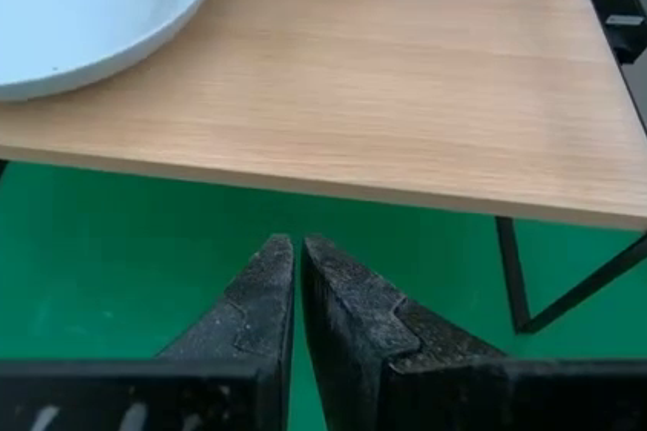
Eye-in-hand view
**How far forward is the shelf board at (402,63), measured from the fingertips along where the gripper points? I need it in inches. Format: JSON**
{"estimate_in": 6.3}

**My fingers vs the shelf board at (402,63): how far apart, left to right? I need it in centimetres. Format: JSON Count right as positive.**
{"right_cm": 6.6}

